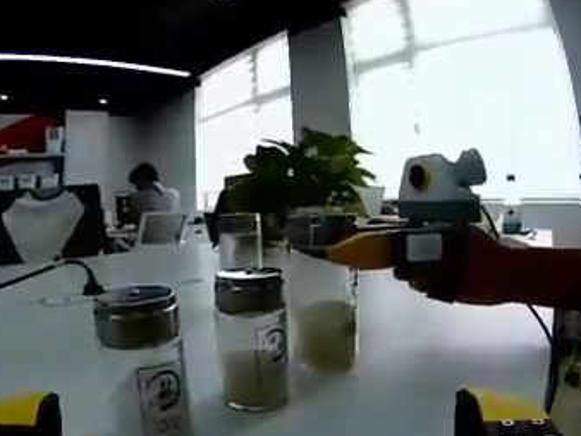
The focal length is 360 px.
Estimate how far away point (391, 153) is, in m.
2.498
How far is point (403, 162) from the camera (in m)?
2.430
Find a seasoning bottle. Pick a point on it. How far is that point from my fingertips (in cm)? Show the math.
Where the fingertips would meet: pixel (254, 378), depth ≈ 12.4 cm
Seasoning bottle: pixel (251, 313), depth ≈ 20.8 cm
Ahead = object depth - fingertip depth = 20.8 - 12.4 = 8.4 cm
Right of the fingertips ≈ -0.3 cm
Down from the fingertips ≈ -0.7 cm
Straight-line distance = √(ahead² + right² + down²) = √(8.4² + (-0.3)² + (-0.7)²) = 8.4 cm
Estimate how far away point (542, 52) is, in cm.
150.8
